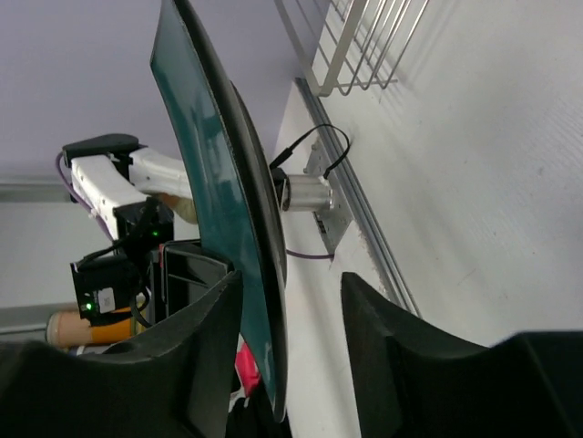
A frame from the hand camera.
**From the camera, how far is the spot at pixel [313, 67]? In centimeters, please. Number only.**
71.4

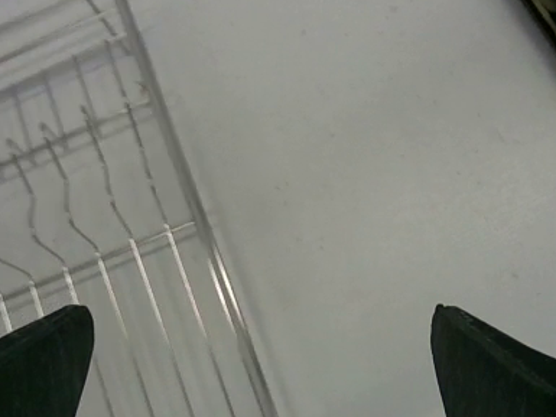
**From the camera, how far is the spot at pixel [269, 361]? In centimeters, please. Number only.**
42.5

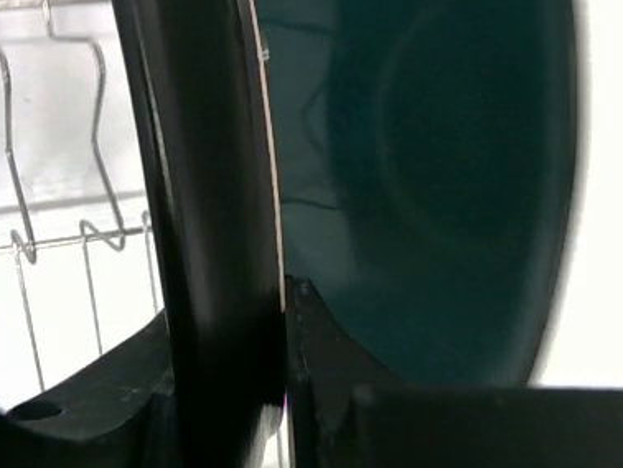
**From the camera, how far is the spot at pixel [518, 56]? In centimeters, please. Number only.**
15.6

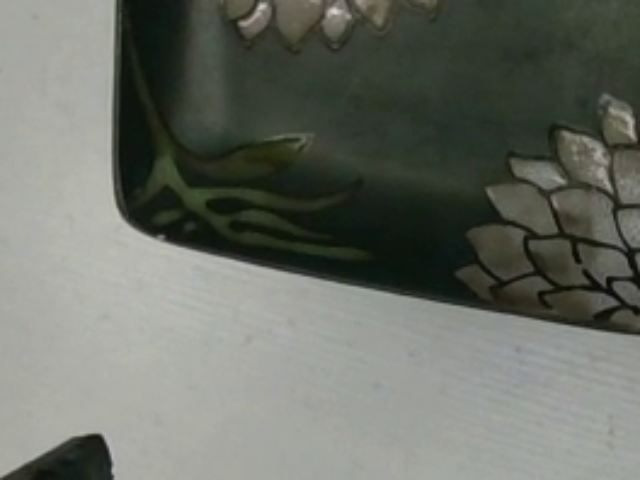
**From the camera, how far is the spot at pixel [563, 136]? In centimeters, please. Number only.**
25.6

